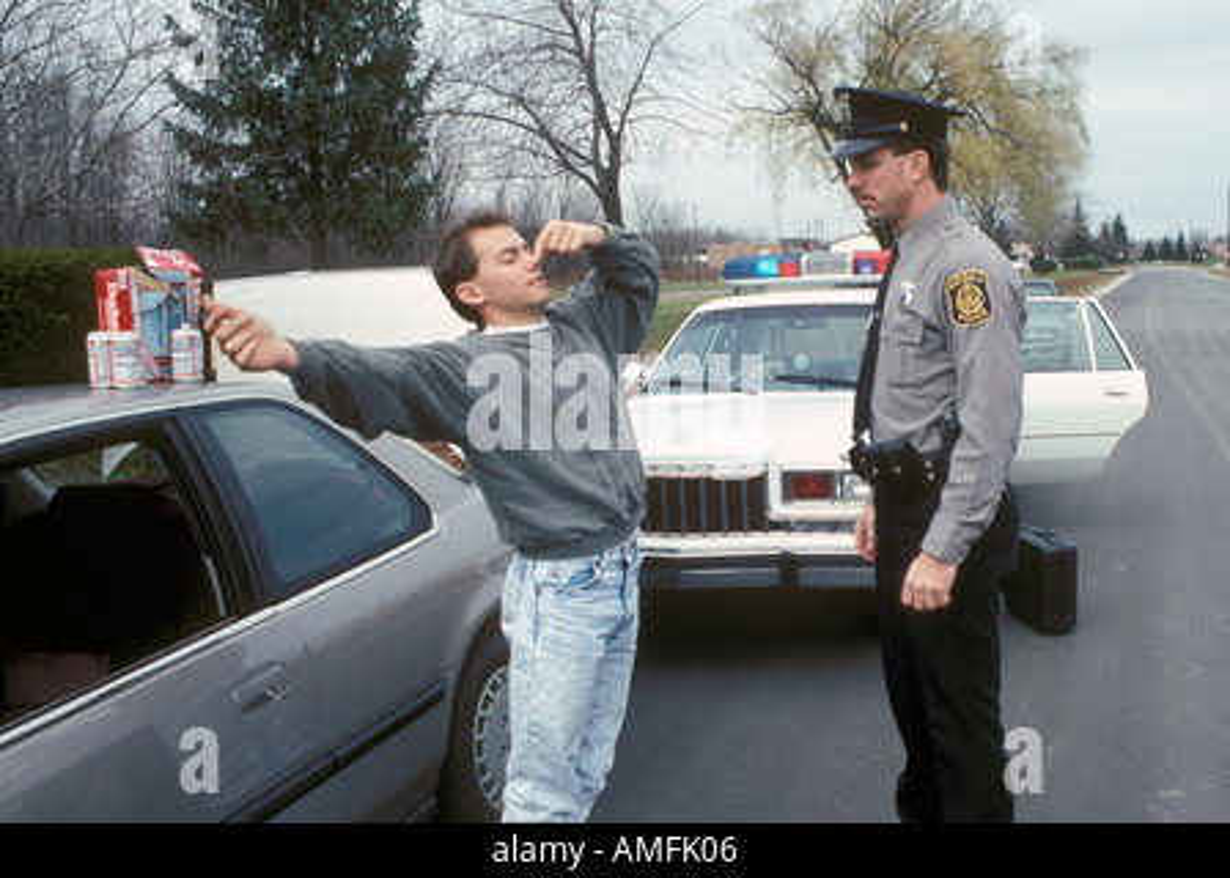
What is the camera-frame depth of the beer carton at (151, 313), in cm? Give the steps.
Edge pixels: (151, 246), (151, 381)
Real span across the line of sight: about 34.6 cm
Apparent span = 381 - 246 = 135 px
Focal length: about 1150 px
Depth = focal length * real span / apparent span = 1150 * 34.6 / 135 = 294.7 cm
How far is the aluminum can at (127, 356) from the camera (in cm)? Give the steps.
Edge pixels: (127, 331), (127, 387)
Real span across the line of sight: about 13.4 cm
Apparent span = 387 - 331 = 56 px
Depth = focal length * real span / apparent span = 1150 * 13.4 / 56 = 275.2 cm
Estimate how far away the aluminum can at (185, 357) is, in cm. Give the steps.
Edge pixels: (187, 325), (187, 382)
Real span across the line of sight: about 14.6 cm
Apparent span = 382 - 325 = 57 px
Depth = focal length * real span / apparent span = 1150 * 14.6 / 57 = 294.6 cm
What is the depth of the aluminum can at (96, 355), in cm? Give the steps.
Edge pixels: (98, 330), (98, 388)
Real span across the line of sight: about 14.2 cm
Apparent span = 388 - 330 = 58 px
Depth = focal length * real span / apparent span = 1150 * 14.2 / 58 = 281.6 cm
